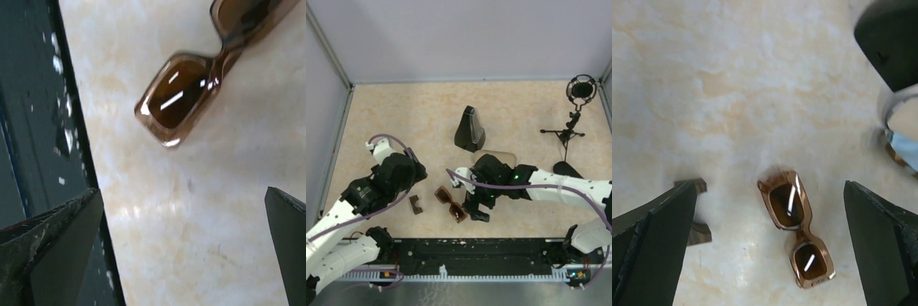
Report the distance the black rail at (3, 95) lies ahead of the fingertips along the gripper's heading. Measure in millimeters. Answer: 102
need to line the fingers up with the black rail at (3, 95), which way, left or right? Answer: left
